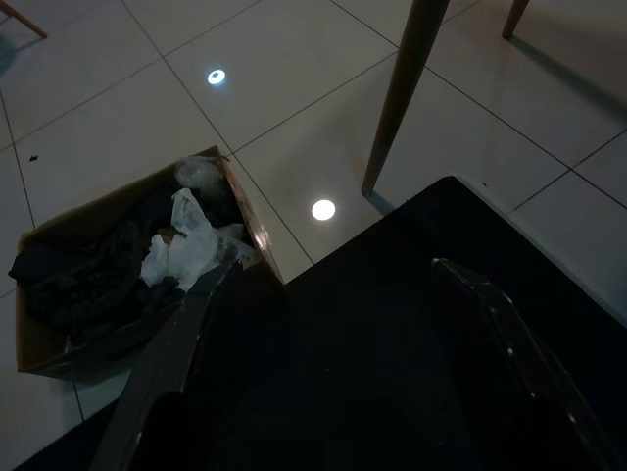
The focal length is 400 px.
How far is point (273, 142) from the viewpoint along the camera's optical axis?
1069 mm

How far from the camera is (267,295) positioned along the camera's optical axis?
2.661ft

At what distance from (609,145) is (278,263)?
0.769m

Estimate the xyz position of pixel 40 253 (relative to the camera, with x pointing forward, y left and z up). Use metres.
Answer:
(0.787, 0.540, -0.039)

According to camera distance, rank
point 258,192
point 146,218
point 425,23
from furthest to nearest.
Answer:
point 258,192, point 146,218, point 425,23

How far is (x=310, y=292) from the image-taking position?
2.701 feet

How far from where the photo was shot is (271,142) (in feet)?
3.512

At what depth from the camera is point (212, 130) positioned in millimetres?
1138

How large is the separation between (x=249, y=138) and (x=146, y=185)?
351mm

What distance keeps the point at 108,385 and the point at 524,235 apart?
89.9cm

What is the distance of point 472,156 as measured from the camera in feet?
3.032

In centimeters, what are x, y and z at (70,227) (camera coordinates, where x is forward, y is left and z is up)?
(83.2, 51.0, 1.4)

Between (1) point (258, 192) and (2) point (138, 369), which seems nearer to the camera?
(2) point (138, 369)

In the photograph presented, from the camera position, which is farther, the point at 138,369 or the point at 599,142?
the point at 599,142

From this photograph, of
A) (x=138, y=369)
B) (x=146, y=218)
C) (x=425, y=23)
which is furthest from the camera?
(x=146, y=218)

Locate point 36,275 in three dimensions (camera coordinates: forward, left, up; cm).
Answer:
(75.3, 52.4, -7.8)

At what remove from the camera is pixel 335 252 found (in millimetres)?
863

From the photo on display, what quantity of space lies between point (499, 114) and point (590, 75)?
0.244 metres

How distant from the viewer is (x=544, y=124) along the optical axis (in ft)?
3.056

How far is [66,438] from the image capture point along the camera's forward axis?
0.780 meters

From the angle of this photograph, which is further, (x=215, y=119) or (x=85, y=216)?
(x=215, y=119)

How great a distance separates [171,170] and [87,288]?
0.918 ft
